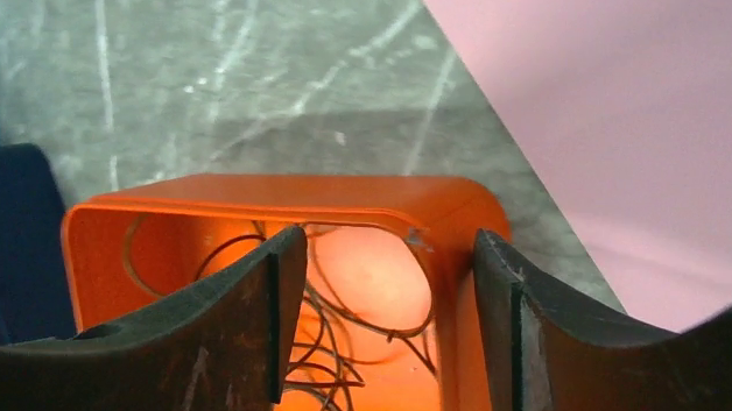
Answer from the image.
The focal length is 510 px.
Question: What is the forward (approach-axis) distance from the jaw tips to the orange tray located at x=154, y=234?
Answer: 0.057m

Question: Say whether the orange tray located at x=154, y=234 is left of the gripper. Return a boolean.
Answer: true

